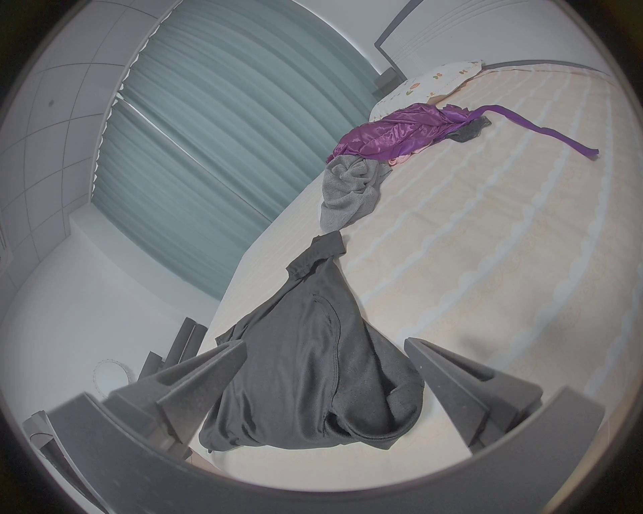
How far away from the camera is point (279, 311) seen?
381mm

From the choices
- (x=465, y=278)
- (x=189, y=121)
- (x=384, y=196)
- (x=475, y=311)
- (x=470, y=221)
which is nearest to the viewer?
(x=475, y=311)

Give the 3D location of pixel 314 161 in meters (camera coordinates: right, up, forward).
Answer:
(-0.060, 0.856, 1.433)

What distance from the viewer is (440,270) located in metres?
0.173

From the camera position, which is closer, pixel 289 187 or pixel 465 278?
pixel 465 278

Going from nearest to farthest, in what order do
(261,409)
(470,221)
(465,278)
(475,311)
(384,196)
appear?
(475,311), (465,278), (470,221), (261,409), (384,196)

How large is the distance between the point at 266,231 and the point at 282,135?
33.06 inches

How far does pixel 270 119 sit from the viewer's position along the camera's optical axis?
1.189 m

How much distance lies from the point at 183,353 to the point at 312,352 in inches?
95.70

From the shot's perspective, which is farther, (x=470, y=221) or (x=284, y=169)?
(x=284, y=169)

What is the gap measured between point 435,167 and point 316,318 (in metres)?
0.359

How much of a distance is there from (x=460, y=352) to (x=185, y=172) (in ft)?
7.001

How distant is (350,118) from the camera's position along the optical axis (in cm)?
123.9

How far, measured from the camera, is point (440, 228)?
0.667 feet

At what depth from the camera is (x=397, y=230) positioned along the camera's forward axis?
265 millimetres

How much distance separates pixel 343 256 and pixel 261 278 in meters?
0.431

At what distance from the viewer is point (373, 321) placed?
0.203 m

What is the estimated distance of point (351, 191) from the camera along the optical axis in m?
0.366

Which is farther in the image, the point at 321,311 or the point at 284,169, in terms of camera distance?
the point at 284,169

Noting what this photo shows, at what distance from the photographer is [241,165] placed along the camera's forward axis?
4.578 feet

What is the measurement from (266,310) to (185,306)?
240.4cm

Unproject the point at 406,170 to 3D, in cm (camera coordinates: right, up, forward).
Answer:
(19.8, 20.4, 35.4)

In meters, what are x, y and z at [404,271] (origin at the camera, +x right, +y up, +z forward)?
(0.109, -0.018, 0.212)
